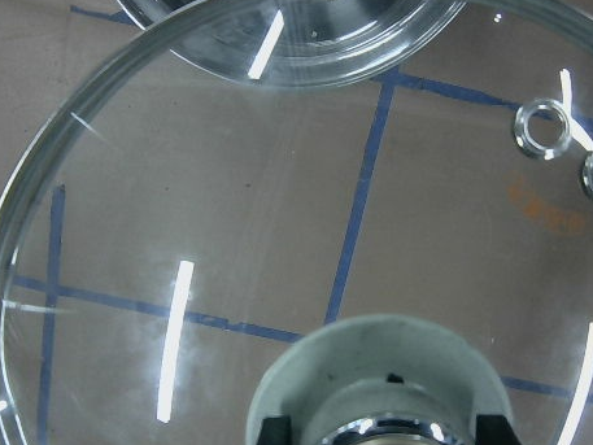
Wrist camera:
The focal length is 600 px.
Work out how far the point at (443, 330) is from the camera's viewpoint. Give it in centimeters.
About 15.3 cm.
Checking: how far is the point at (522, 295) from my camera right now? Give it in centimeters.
Close to 50.8 cm.
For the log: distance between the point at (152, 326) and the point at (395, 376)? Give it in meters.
Just about 0.376 m.
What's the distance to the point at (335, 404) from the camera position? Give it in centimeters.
Its depth is about 14.2 cm.
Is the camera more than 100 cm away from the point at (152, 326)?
nope
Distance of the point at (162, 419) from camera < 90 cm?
yep
